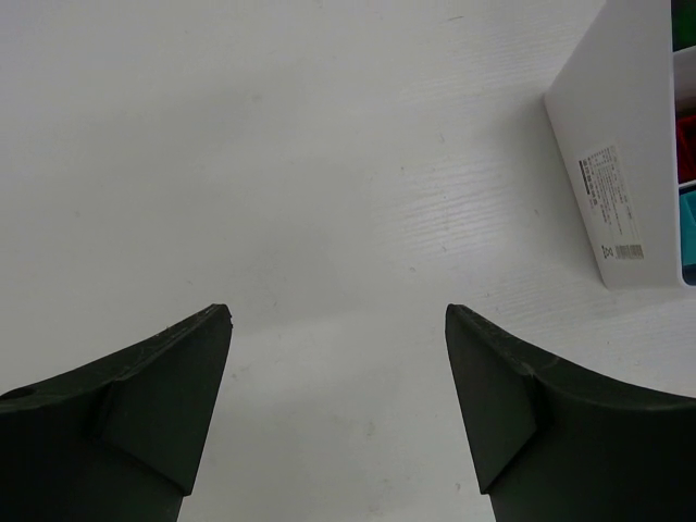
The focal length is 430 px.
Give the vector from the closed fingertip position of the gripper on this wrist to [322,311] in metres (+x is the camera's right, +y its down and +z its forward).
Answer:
(-0.013, 0.013, 0.133)

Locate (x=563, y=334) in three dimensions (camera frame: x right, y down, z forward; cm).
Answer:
(13.5, 4.3, 26.8)

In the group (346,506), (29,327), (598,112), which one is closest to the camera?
(598,112)

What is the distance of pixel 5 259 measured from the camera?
30.5 centimetres

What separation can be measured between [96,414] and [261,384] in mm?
215

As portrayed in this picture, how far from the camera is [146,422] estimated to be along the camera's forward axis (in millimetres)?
90

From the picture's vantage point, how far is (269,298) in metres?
0.286

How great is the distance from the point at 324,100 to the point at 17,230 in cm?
24.1

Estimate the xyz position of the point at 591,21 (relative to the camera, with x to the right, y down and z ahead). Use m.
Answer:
(0.163, -0.167, 0.286)

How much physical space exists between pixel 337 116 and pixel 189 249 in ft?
0.451

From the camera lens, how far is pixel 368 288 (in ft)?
0.922

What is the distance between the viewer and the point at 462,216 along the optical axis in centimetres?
28.0

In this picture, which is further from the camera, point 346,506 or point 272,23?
point 272,23

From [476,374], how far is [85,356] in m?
0.285

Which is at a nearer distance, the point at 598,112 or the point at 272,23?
the point at 598,112

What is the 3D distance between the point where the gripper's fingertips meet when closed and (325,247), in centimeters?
14.0

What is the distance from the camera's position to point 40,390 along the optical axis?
0.252 feet

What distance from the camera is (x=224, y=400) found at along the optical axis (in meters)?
0.282

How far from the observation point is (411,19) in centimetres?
29.7

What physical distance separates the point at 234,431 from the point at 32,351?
6.16 inches

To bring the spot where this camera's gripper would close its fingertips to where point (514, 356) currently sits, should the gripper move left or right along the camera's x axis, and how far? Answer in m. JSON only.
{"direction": "right", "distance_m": 0.042}

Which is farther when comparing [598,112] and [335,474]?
[335,474]

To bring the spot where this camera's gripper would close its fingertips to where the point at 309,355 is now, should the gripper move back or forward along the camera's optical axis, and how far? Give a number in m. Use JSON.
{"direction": "forward", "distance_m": 0.130}

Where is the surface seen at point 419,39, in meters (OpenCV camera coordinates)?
(0.048, -0.159, 0.295)

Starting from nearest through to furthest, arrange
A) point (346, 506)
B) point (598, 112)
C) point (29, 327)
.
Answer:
1. point (598, 112)
2. point (346, 506)
3. point (29, 327)

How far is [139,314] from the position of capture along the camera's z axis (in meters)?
0.292

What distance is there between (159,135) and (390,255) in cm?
18.7
